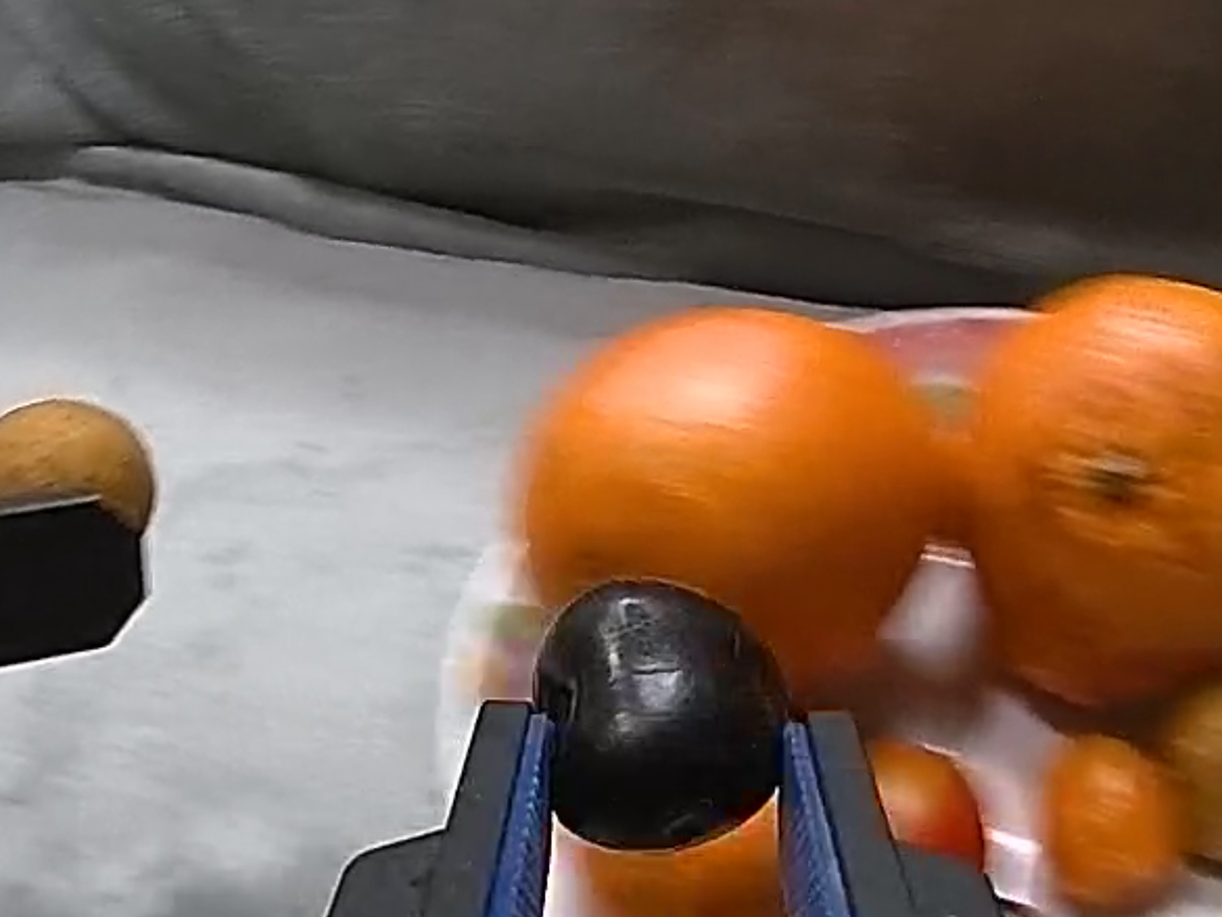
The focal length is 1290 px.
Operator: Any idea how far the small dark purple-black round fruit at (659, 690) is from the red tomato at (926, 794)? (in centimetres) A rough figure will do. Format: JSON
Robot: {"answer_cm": 8}
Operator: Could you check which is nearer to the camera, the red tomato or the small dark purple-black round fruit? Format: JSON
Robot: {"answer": "small dark purple-black round fruit"}
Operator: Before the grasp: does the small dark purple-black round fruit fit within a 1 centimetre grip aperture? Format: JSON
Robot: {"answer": false}
